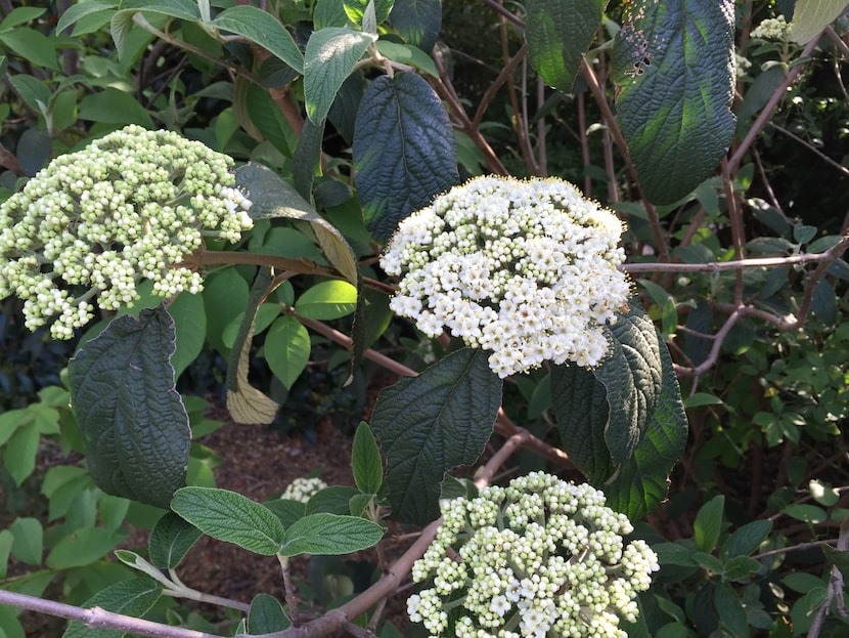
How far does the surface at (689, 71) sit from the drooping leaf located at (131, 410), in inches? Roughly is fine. 11 inches
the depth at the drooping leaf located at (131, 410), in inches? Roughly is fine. 17 inches
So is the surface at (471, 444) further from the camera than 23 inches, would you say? nope
